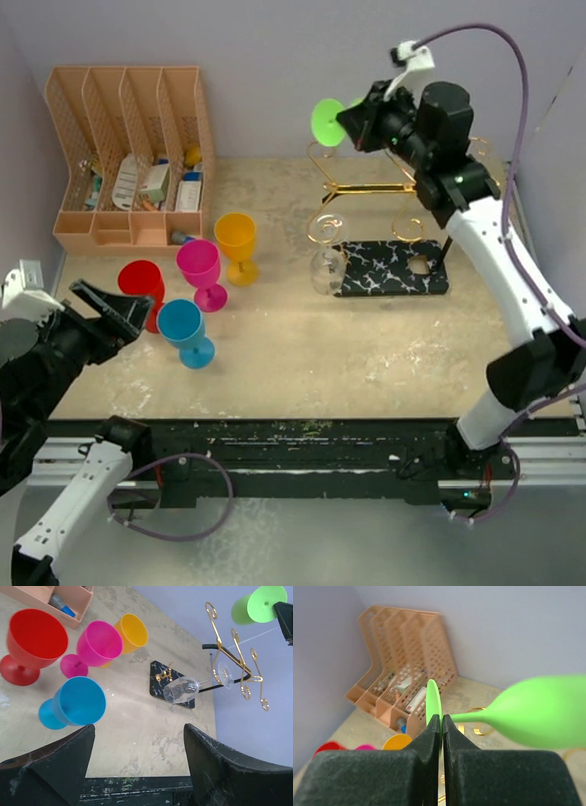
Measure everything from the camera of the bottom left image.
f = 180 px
the blue cup at pixel [80, 700] along-axis offset from fingertips - 16.0 cm
the blue cup at pixel [80, 700] left or right of hand - Left
